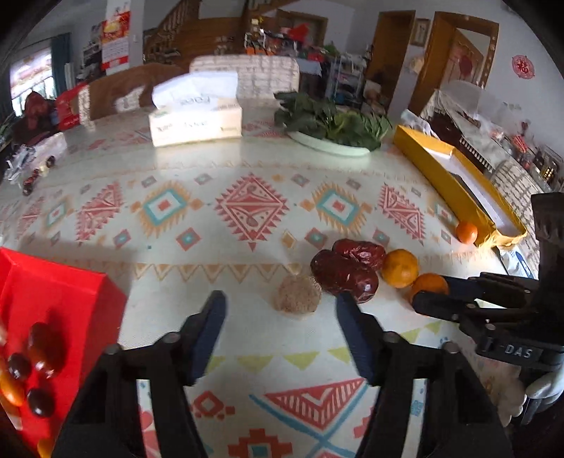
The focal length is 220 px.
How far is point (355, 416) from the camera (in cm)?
9.9
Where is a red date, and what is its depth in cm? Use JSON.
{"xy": [337, 274], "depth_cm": 14.0}
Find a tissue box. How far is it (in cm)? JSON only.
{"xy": [202, 118], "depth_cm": 26.1}
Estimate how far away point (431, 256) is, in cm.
19.8
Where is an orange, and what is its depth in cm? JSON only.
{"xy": [400, 269], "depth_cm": 15.3}
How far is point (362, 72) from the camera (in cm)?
271.4
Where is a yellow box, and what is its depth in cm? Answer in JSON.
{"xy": [412, 142], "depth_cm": 34.1}
